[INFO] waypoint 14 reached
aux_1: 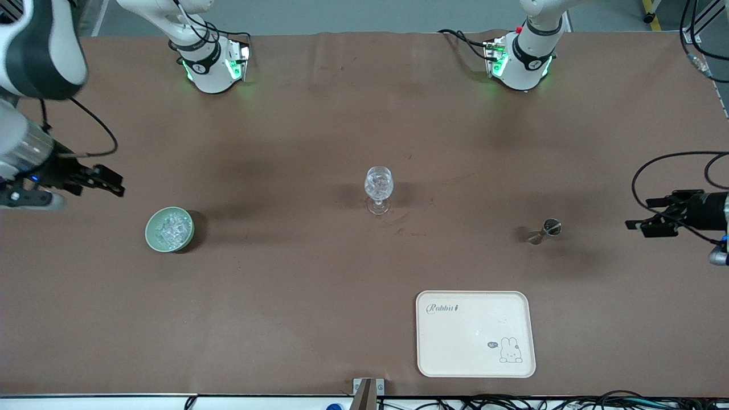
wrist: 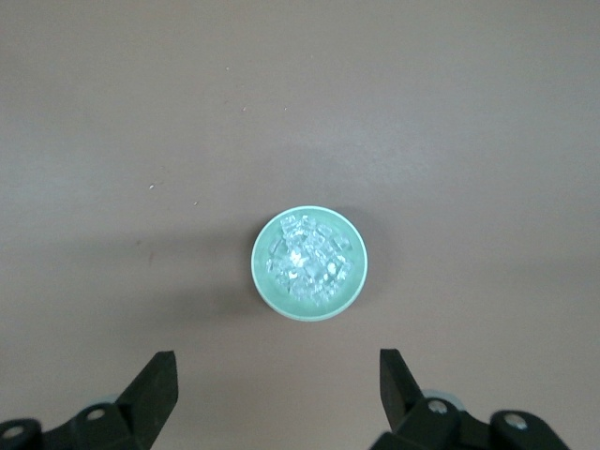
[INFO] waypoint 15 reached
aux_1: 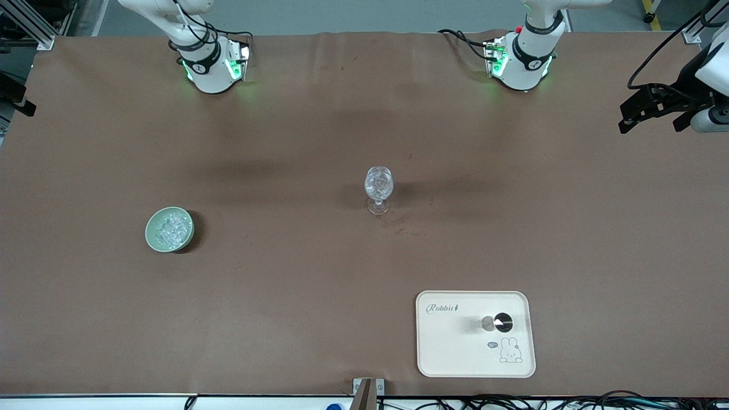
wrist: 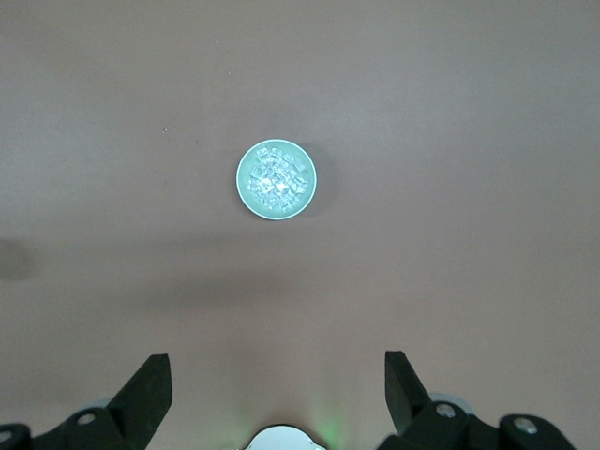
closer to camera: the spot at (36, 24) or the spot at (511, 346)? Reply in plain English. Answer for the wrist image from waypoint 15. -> The spot at (36, 24) is in front.
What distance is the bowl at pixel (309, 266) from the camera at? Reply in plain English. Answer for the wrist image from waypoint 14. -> Its depth is about 44.9 centimetres.
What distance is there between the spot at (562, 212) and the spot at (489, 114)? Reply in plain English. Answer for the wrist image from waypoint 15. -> 23.3 centimetres or so.
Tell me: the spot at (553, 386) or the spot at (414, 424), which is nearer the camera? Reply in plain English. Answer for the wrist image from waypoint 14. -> The spot at (414, 424) is closest.
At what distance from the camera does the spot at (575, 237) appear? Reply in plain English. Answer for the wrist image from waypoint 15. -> The depth is 68.0 centimetres.
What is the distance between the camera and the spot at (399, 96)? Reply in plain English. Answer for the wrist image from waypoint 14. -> It's about 45.3 centimetres away.
